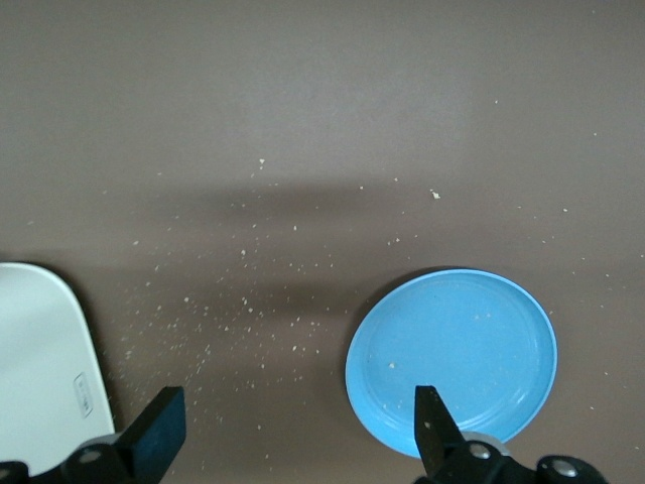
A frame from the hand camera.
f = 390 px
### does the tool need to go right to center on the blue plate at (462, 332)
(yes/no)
yes

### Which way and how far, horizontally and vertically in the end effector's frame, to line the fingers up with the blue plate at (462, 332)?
5.5 inches to the right, 1.5 inches down

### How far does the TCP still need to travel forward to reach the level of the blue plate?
8.1 inches

